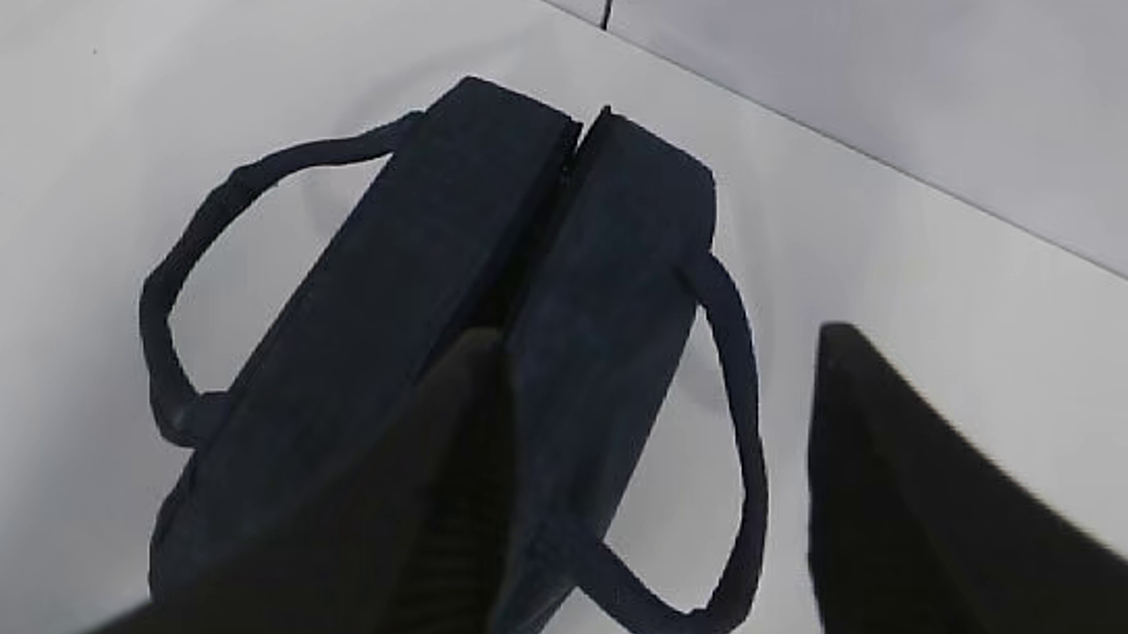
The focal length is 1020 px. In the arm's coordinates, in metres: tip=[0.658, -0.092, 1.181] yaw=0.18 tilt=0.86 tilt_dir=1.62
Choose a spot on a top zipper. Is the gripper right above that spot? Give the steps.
Top zipper: pixel (564, 186)
Where the gripper would land: (537, 563)
Offset right in the image ≈ 0.005 m
Offset up in the image ≈ 0.138 m
Image right, in the arm's axes = (cos(yaw), sin(yaw)) = (cos(0.18), sin(0.18)) = (0.984, 0.179)
Image up, in the arm's axes = (-sin(yaw), cos(yaw)) = (-0.179, 0.984)
Move = offset right × image right + offset up × image up = 0.005 × (0.984, 0.179) + 0.138 × (-0.179, 0.984) = (-0.020, 0.137) m
Goal = tip + move = (0.658, -0.092) + (-0.020, 0.137) = (0.638, 0.045) m
Distance to move = √((-0.020)² + 0.137²) = 0.138 m
Lined up (within 0.02 m)? 0.138 ≥ 0.02, so no
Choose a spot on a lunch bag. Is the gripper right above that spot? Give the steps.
Lunch bag: pixel (582, 273)
Where the gripper would land: (537, 563)
Offset right in the image ≈ 0.012 m
Offset up in the image ≈ 0.098 m
Image right, in the arm's axes = (cos(yaw), sin(yaw)) = (cos(0.18), sin(0.18)) = (0.984, 0.179)
Image up, in the arm's axes = (-sin(yaw), cos(yaw)) = (-0.179, 0.984)
Move = offset right × image right + offset up × image up = 0.012 × (0.984, 0.179) + 0.098 × (-0.179, 0.984) = (-0.006, 0.099) m
Goal = tip + move = (0.658, -0.092) + (-0.006, 0.099) = (0.652, 0.007) m
Distance to move = √((-0.006)² + 0.099²) = 0.099 m
Lined up (within 0.02 m)? 0.099 ≥ 0.02, so no
